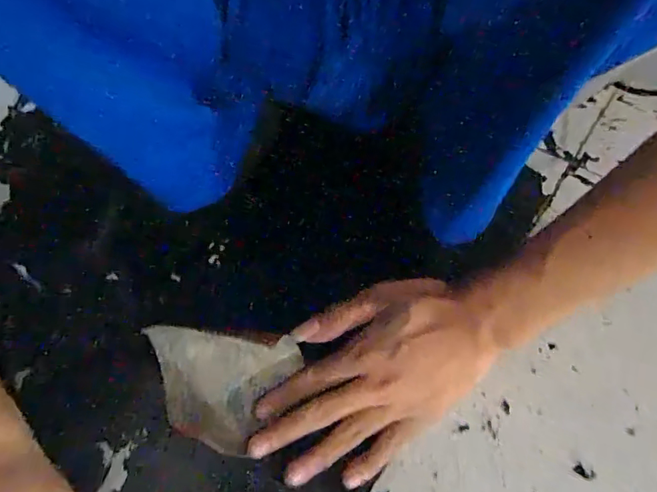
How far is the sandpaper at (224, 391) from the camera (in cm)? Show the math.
Opposite edges: (158, 365), (304, 365)
Actual size ≈ 10.1 cm
Apparent size = 304 - 158 = 146 px
Focal length ≈ 490 px
Depth = focal length * actual size / apparent size = 490 * 10.1 / 146 = 33.9 cm
